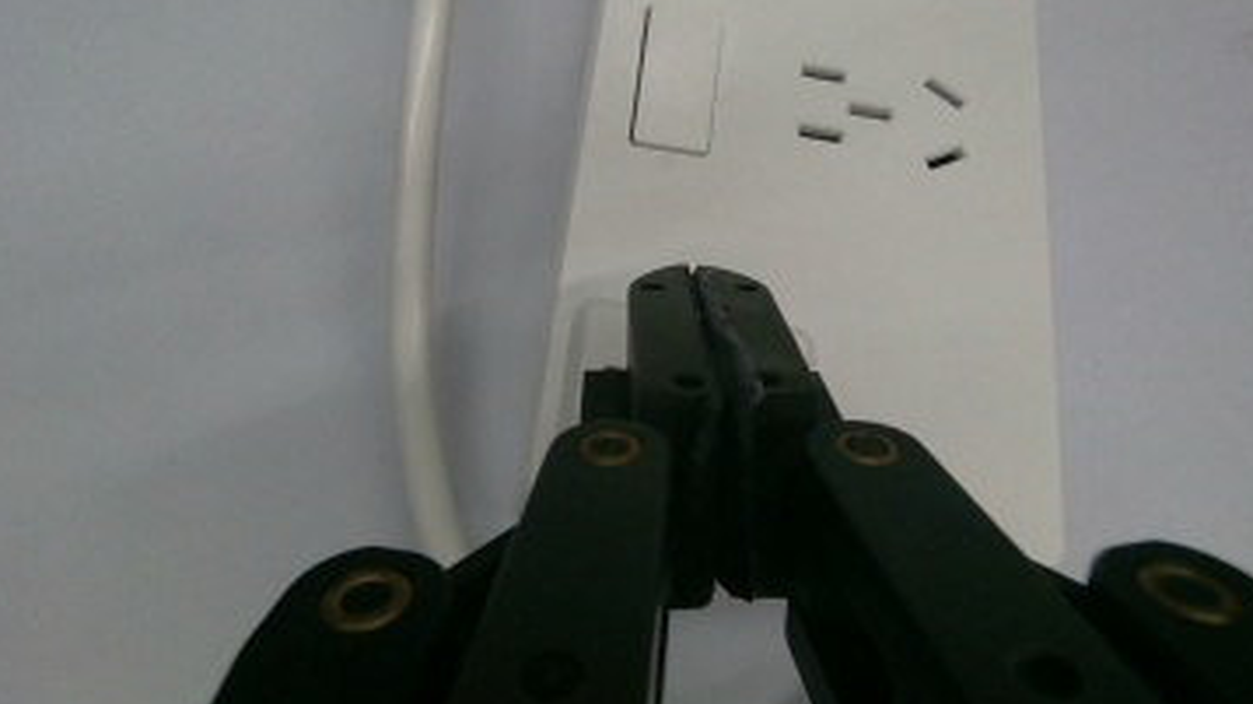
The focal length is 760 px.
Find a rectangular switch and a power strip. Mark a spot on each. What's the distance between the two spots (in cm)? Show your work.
Rectangular switch: at (680, 78), depth ≈ 13.5 cm
Power strip: at (897, 236), depth ≈ 13.1 cm
Gap across the image ≈ 4.7 cm
Depth gap = 13.5 − 13.1 = 0.4 cm
Distance = √(gap across the image² + depth gap²) = √(4.7² + 0.4²) = 4.7 cm
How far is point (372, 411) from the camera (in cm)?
13.6
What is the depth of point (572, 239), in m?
0.124
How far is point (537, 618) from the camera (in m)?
0.055
